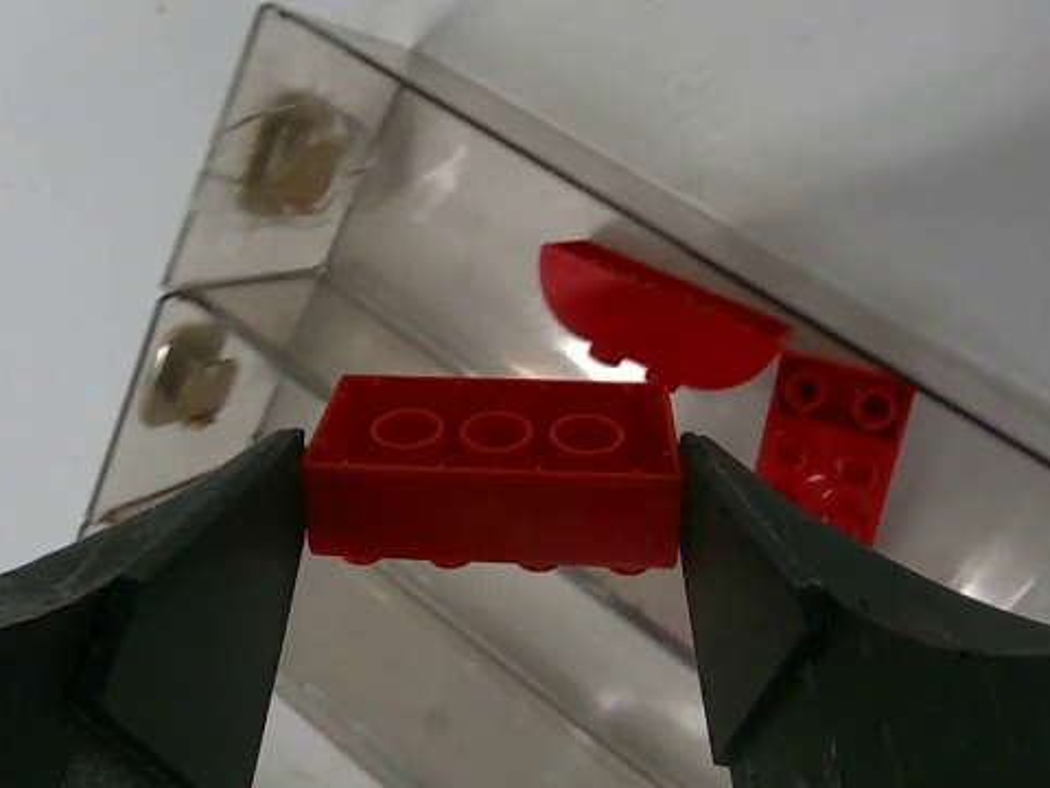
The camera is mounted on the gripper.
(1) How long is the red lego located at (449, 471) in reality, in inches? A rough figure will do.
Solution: 2 inches
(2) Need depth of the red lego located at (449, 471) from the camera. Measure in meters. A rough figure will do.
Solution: 0.13 meters
